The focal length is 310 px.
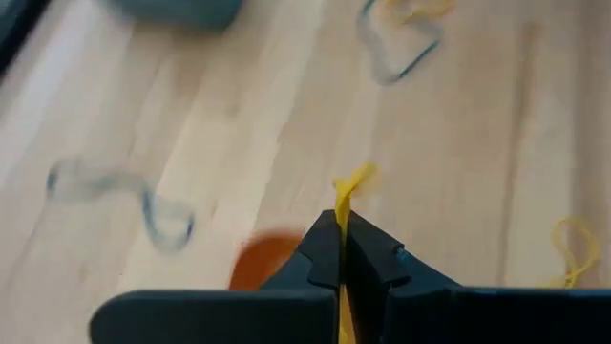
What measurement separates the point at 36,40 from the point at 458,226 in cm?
45.0

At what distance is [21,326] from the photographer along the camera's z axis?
24.1 centimetres

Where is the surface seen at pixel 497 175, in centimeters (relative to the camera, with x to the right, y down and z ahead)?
(15.3, 0.0, 24.8)

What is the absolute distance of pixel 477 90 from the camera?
0.27 m

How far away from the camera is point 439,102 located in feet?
0.89

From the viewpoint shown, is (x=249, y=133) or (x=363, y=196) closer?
(x=363, y=196)

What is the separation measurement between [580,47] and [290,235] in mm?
309

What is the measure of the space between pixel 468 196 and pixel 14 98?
0.43 meters

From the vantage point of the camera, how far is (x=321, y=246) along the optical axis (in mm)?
77

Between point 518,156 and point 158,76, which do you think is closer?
point 518,156

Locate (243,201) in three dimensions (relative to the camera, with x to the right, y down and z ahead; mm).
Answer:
(-53, 22, 257)

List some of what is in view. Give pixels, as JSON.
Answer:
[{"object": "yellow rubber band", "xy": [352, 182]}]

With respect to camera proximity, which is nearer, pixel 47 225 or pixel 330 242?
pixel 330 242

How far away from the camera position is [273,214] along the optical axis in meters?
0.25

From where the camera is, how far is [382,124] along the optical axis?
0.27m

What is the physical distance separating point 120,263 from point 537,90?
0.38m

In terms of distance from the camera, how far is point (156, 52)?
1.009ft

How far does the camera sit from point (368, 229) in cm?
8.7
